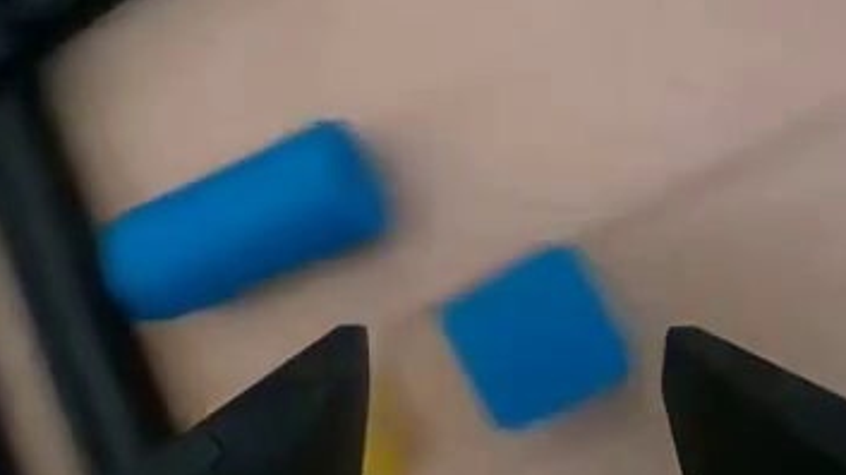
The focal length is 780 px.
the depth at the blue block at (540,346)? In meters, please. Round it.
0.15 meters.
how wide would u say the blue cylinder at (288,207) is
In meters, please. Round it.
0.03 meters.
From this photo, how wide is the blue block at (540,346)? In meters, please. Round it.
0.03 meters.
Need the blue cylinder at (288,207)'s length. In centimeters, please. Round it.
7 centimeters.
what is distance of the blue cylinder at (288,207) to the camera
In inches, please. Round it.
7 inches.
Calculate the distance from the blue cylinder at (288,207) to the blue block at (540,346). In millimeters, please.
63 millimeters.
